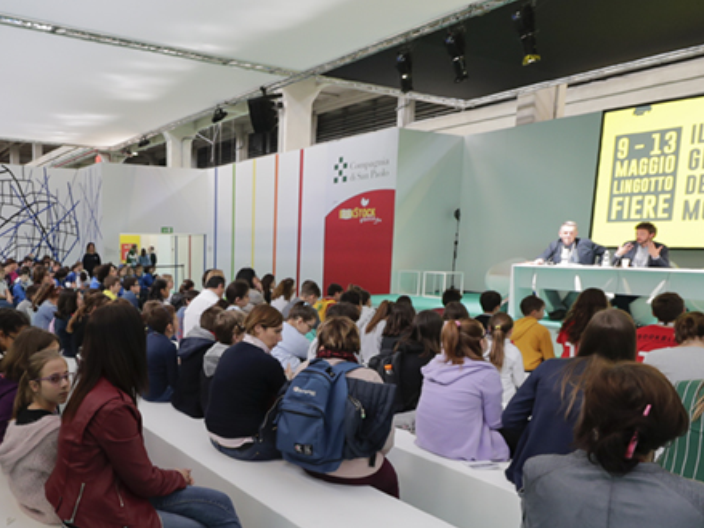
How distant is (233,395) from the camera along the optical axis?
287cm

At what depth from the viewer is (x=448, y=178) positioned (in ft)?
42.3

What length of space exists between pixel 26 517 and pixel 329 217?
427 inches

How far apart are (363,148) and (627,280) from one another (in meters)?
5.49

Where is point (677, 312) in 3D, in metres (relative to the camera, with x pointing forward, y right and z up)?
(4.58, 1.82, -0.33)

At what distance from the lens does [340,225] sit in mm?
12612

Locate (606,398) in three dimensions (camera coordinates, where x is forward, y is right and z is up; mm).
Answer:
(1580, 511, -305)

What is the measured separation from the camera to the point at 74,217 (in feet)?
48.9

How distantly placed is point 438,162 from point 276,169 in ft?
10.4

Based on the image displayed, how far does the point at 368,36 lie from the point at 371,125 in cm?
808

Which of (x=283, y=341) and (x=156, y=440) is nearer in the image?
(x=156, y=440)

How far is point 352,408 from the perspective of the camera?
2.60 metres

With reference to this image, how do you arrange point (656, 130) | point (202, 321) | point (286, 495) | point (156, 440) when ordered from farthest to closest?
point (656, 130)
point (202, 321)
point (156, 440)
point (286, 495)

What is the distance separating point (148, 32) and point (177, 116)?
5.41 meters

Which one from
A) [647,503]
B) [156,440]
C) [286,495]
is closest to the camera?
[647,503]

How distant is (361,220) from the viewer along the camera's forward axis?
12.4 meters

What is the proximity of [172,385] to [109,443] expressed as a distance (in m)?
2.18

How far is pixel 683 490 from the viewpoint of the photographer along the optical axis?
1604mm

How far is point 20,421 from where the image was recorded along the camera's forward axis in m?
2.13

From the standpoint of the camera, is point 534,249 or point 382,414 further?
point 534,249

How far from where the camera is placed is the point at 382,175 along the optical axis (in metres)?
12.1

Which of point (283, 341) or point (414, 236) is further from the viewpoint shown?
point (414, 236)

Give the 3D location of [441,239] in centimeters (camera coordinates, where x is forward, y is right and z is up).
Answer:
(1293, 140, 37)
